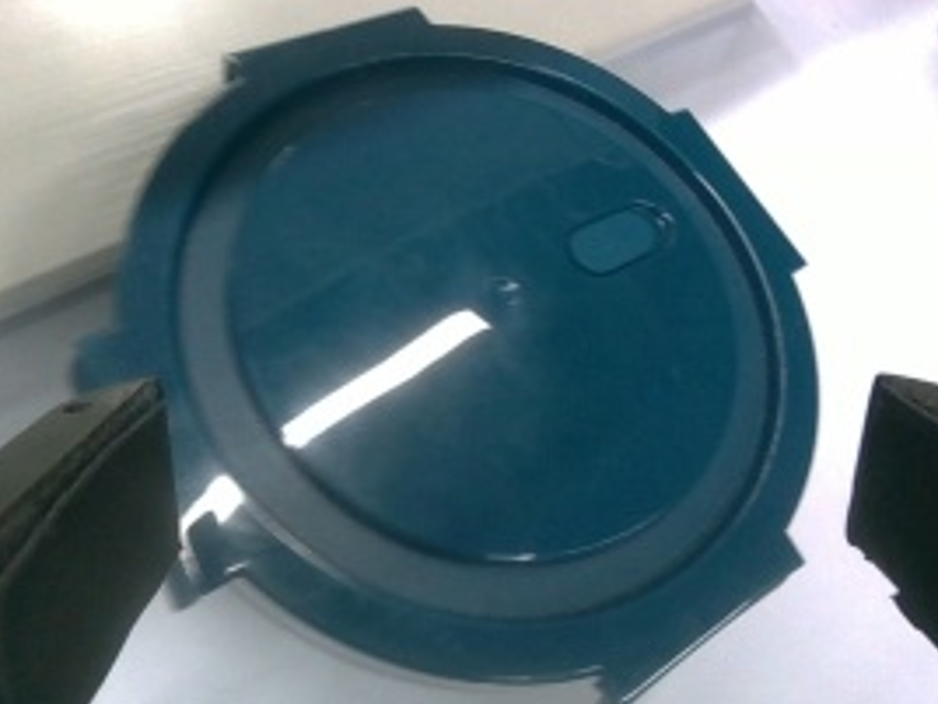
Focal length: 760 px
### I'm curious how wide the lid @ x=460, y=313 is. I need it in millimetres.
around 143 millimetres

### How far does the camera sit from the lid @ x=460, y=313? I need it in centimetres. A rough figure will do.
around 15 centimetres

